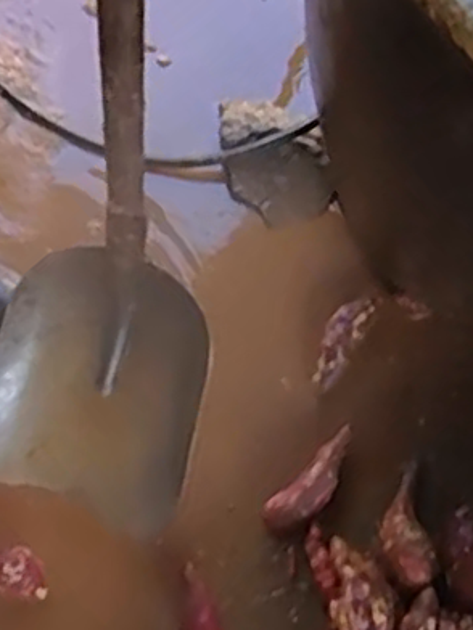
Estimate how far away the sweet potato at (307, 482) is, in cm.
121.0
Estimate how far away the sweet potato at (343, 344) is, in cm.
127.2
